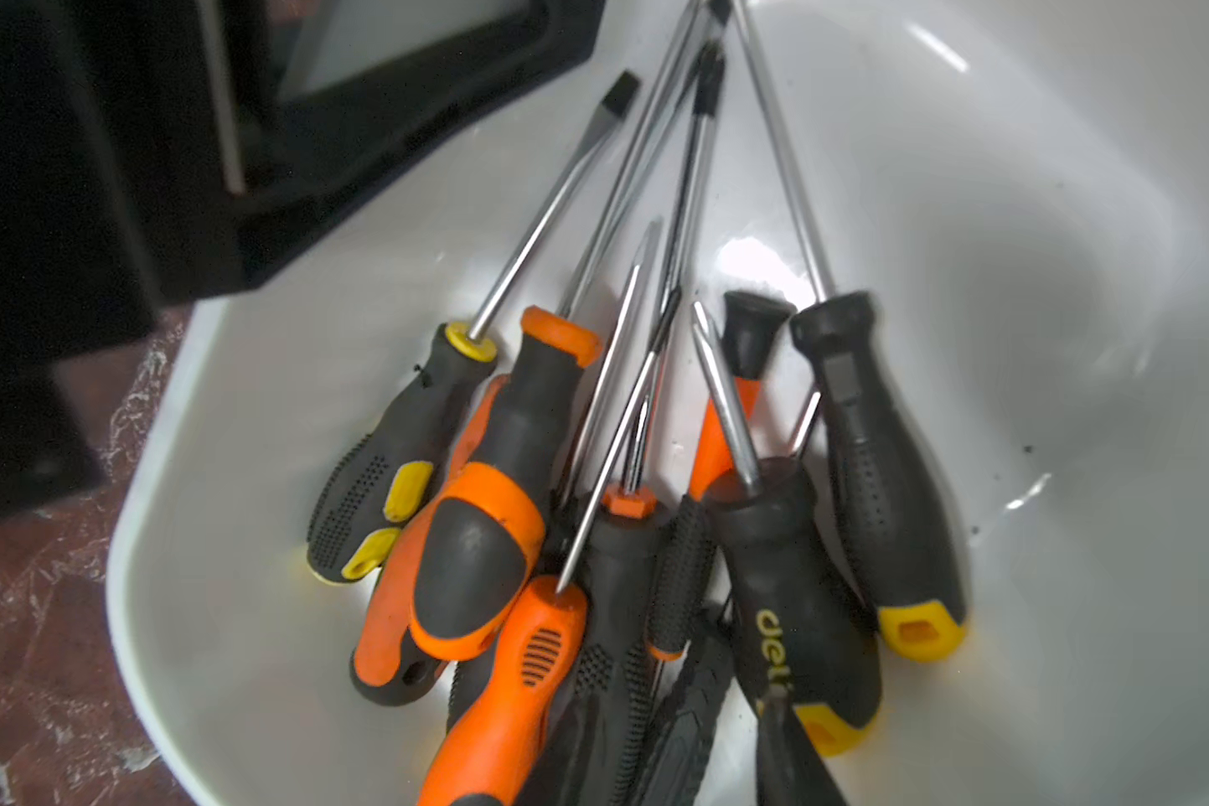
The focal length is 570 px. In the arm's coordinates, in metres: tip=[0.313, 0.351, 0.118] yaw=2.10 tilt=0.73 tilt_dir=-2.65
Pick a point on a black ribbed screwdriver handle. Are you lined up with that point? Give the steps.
Black ribbed screwdriver handle: at (678, 762)
Going straight down, the gripper lands at: (671, 666)
Error right in the picture: about 0.002 m
Error up in the picture: about -0.023 m
Picture right, in the arm's axes = (cos(yaw), sin(yaw)) = (cos(2.10), sin(2.10)) = (-0.505, 0.863)
Picture up, in the arm's axes = (-sin(yaw), cos(yaw)) = (-0.863, -0.505)
Move = error right * picture right + error up * picture up = 0.002 * (-0.505, 0.863) + (-0.023) * (-0.863, -0.505) = (0.019, 0.013) m
Goal = tip + move = (0.313, 0.351) + (0.019, 0.013) = (0.332, 0.364) m
Distance to move = sqrt(0.019^2 + 0.013^2) = 0.023 m
Lined up (within 0.02 m)? 0.023 >= 0.02, so no
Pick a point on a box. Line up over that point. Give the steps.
Box: at (1102, 344)
Going straight down, the gripper lands at: (671, 666)
Error right in the picture: about 0.089 m
Error up in the picture: about 0.067 m
Picture right, in the arm's axes = (cos(yaw), sin(yaw)) = (cos(2.10), sin(2.10)) = (-0.505, 0.863)
Picture up, in the arm's axes = (-sin(yaw), cos(yaw)) = (-0.863, -0.505)
Move = error right * picture right + error up * picture up = 0.089 * (-0.505, 0.863) + 0.067 * (-0.863, -0.505) = (-0.103, 0.043) m
Goal = tip + move = (0.313, 0.351) + (-0.103, 0.043) = (0.210, 0.394) m
Distance to move = sqrt((-0.103)^2 + 0.043^2) = 0.112 m
Lined up already (within 0.02 m)? 0.112 >= 0.02, so no
